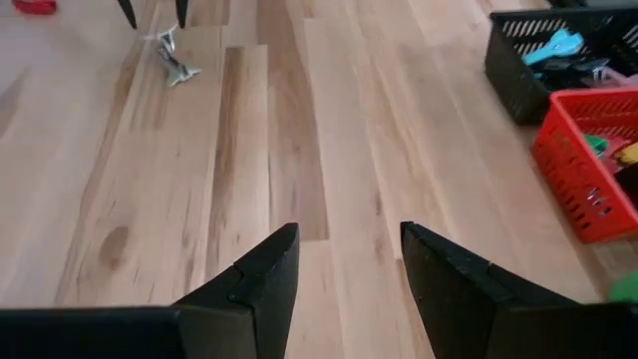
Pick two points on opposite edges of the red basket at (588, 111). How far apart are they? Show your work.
True span ≈ 11.3 cm
Edges: (584, 90), (584, 241)
Span in the image = 241 - 90 = 151 px
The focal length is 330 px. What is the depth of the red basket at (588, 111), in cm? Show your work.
Depth = focal length × true span / span in the image = 330 × 11.3 / 151 = 24.7 cm
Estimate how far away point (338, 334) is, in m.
0.203
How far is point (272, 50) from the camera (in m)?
0.349
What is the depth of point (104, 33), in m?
0.357
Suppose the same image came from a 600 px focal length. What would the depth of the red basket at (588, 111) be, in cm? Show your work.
Depth = focal length × true span / span in the image = 600 × 11.3 / 151 = 44.9 cm
